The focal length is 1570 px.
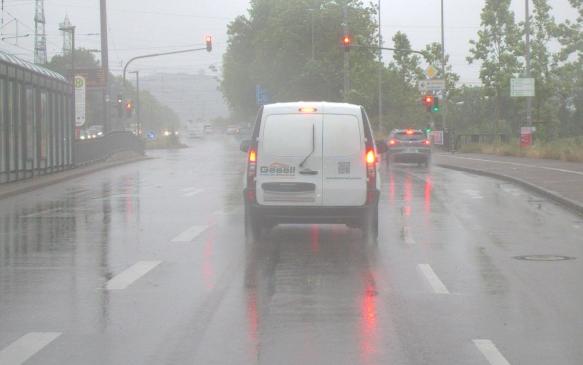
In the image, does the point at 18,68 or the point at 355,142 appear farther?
the point at 18,68

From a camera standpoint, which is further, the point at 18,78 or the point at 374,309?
the point at 18,78

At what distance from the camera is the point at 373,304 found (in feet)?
63.4

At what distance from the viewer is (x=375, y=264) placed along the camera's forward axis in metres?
19.5

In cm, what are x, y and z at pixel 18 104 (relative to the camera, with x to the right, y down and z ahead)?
(-628, -178, 3627)

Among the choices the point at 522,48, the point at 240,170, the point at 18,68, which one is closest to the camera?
the point at 240,170

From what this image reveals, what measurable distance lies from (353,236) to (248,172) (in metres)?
1.52

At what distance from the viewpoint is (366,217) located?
19277mm

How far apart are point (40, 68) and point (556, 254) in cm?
2335

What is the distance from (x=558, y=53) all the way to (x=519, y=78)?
2254mm

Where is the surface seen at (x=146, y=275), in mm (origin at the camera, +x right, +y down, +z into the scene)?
(-1446, 919, 15708)

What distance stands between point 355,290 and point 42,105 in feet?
70.4

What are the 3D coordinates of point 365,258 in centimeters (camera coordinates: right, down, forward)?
(92, 94, 1943)

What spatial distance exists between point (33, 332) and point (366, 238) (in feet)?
27.9

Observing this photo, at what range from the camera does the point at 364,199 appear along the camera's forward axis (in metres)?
19.3

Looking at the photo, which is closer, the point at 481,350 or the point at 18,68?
the point at 481,350

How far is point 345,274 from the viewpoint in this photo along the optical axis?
1936 centimetres

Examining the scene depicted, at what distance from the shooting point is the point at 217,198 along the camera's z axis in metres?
19.3

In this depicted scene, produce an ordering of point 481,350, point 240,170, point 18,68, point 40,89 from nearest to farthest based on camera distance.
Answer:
point 481,350 < point 240,170 < point 18,68 < point 40,89

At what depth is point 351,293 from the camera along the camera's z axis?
19347 mm

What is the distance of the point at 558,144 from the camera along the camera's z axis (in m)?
69.3

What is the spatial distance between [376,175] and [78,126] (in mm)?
29400

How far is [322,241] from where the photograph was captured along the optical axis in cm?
1931
